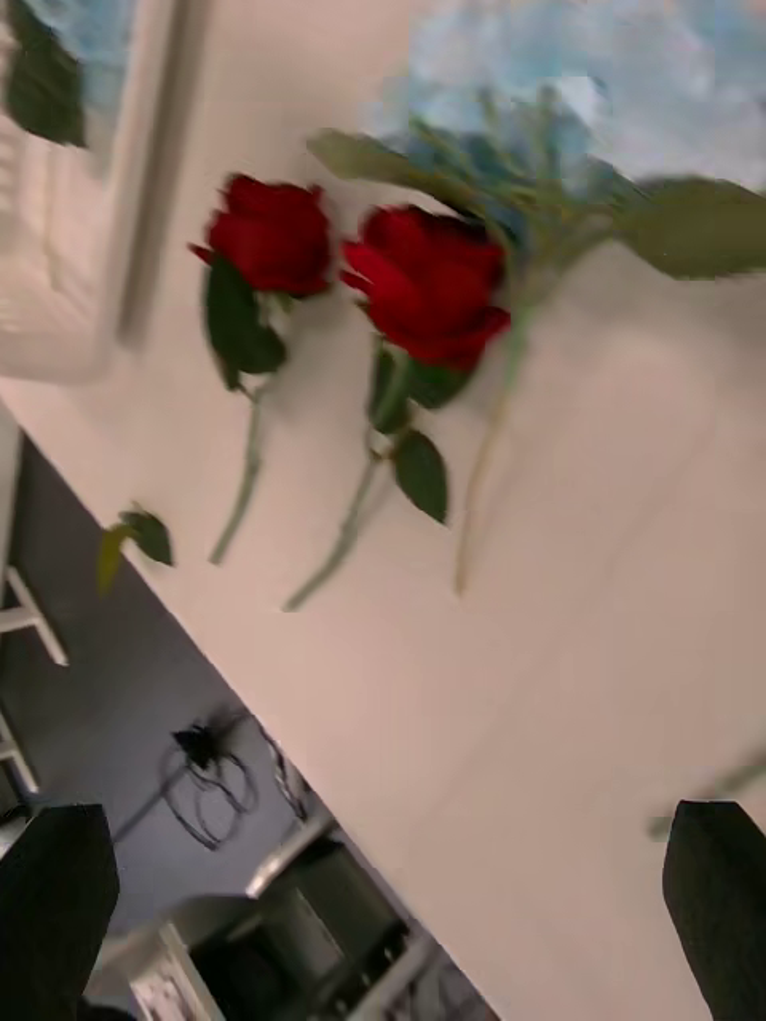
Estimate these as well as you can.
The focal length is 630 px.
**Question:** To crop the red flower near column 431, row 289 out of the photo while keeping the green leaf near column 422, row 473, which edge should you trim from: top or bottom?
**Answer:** top

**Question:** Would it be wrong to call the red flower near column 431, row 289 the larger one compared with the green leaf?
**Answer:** no

